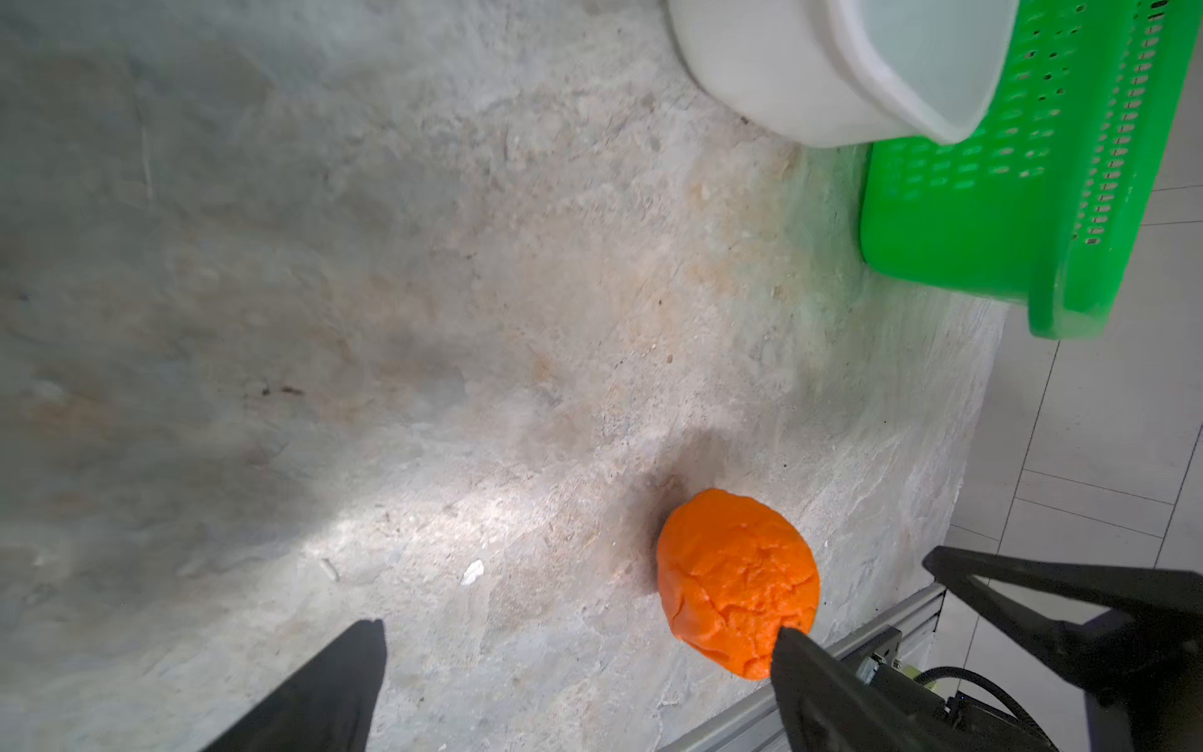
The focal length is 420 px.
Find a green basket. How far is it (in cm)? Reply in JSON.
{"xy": [1009, 215], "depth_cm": 19.4}
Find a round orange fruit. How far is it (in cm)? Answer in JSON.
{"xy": [737, 573], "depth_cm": 16.9}
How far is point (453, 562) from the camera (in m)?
0.143
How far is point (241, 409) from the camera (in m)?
0.102
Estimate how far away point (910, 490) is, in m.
0.433
